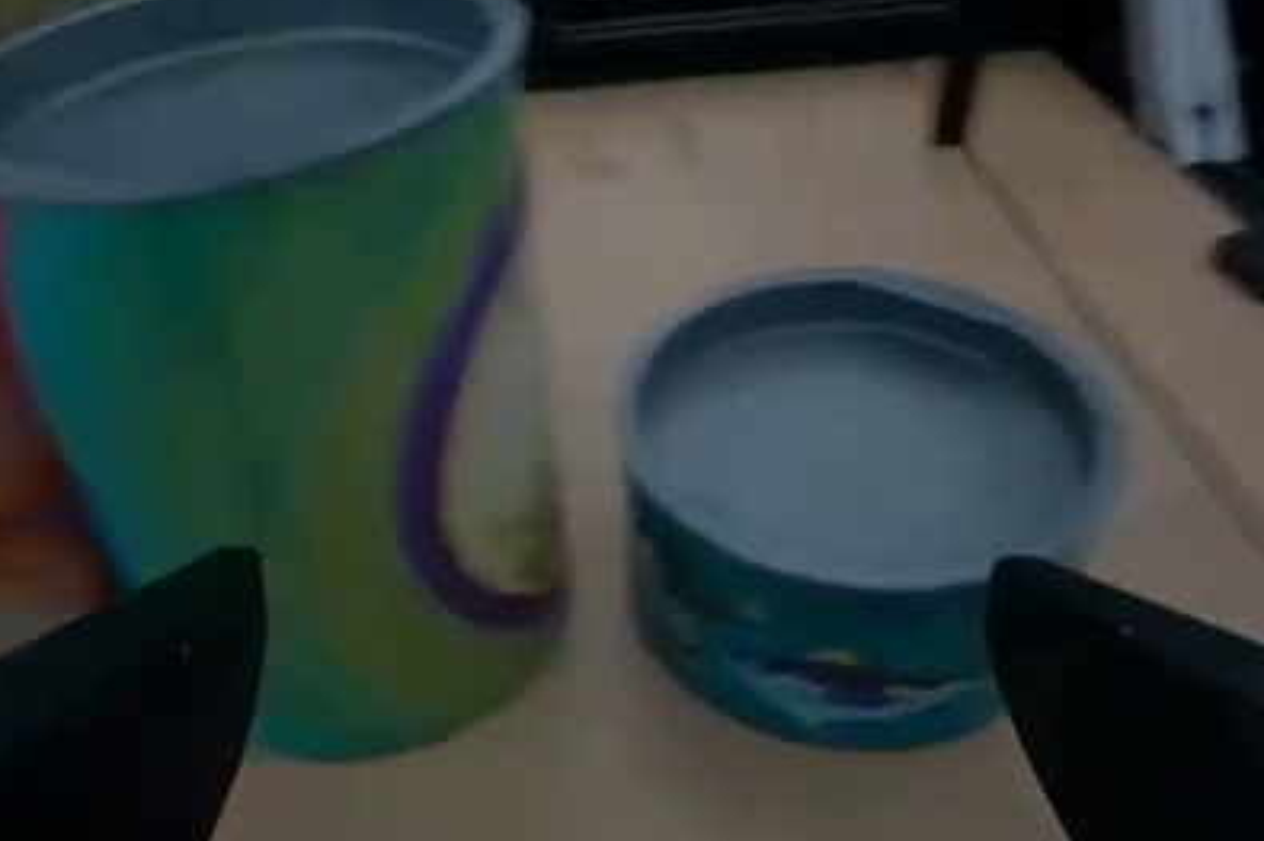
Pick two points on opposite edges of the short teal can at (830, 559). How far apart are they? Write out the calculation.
Physical size: about 6.4 cm
Edge pixels: (776, 733), (913, 296)
Apparent size = sqrt((913 - 776)^2 + (733 - 296)^2) = 458 px
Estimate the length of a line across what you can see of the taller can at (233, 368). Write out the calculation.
Physical size: about 5.4 cm
Edge pixels: (34, 382), (539, 347)
Apparent size = sqrt((539 - 34)^2 + (382 - 347)^2) = 506 px
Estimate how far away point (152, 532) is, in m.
0.117
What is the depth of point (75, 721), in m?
0.069
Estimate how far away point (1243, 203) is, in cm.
31.8
